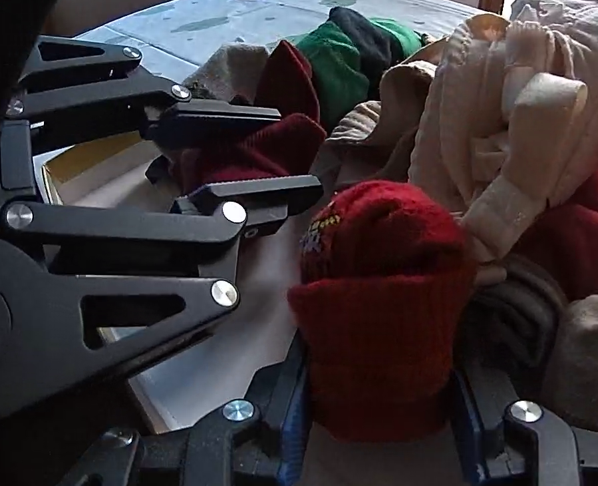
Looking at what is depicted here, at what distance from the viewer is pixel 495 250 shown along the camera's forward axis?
9.4 centimetres

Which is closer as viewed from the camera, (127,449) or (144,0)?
(127,449)

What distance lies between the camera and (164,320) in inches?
3.59

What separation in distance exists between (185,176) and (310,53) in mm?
86

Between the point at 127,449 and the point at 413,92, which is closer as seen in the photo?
the point at 127,449

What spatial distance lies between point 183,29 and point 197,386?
1.404 ft

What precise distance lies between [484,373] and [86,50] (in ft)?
0.586

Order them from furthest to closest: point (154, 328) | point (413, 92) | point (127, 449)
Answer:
1. point (413, 92)
2. point (154, 328)
3. point (127, 449)

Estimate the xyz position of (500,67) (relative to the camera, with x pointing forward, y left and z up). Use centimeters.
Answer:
(10.6, -6.0, 5.5)

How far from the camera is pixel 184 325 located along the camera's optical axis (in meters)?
0.093

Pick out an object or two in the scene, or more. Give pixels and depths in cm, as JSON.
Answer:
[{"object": "red garment", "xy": [383, 302], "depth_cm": 8.3}]

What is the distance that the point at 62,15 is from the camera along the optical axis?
1.469 meters

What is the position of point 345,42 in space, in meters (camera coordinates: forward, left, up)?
(0.193, -0.021, 0.104)

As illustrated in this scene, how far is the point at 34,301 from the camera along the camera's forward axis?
2.93 inches

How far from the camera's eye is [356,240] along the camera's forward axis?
0.087 m

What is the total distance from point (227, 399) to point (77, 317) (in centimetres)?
6.7

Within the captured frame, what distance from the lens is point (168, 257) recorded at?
10.7cm

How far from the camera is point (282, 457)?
70 mm
